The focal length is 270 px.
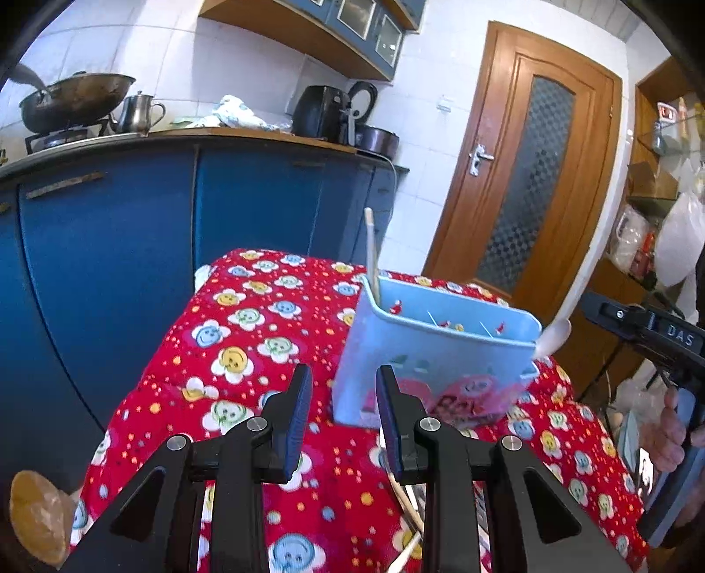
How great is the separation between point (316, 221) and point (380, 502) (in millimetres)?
892

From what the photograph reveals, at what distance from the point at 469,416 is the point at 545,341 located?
115 millimetres

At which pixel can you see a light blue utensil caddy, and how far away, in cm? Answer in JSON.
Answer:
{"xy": [436, 348], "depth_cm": 17.2}

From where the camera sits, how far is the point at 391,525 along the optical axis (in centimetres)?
14.0

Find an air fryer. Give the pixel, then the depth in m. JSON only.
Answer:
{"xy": [321, 110], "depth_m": 0.922}

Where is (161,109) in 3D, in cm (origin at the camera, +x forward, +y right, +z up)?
(55.3, -59.8, 62.1)

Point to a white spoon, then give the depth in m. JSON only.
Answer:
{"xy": [553, 337], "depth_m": 0.222}

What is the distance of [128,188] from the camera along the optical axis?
1.088ft

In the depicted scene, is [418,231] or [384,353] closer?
[384,353]

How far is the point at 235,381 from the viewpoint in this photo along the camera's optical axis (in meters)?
0.225

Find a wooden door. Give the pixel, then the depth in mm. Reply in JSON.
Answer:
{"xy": [528, 176], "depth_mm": 1067}

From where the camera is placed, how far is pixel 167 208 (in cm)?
42.9

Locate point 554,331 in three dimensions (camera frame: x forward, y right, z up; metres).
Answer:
(0.223, 0.218, -0.031)

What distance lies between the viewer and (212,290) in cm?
32.1

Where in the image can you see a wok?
(75, 101)

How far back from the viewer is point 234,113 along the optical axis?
514 millimetres

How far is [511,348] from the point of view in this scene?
0.583 feet

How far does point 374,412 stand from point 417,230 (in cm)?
145.6

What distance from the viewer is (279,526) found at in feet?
0.415

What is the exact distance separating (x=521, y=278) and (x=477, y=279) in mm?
265

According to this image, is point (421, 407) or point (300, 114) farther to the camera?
point (300, 114)

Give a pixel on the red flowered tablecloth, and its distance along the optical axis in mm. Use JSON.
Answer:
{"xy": [246, 335], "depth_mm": 272}

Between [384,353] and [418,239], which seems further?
[418,239]
